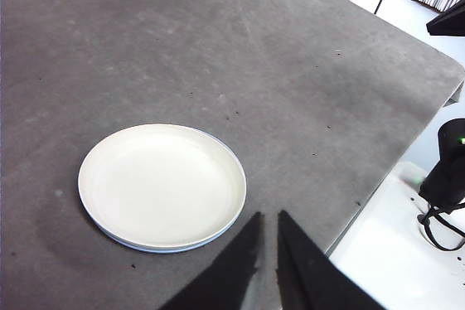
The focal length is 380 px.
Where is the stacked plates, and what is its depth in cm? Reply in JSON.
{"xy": [162, 186], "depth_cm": 50.5}
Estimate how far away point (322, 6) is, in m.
1.032
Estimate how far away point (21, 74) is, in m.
0.589
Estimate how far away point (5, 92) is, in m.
0.557
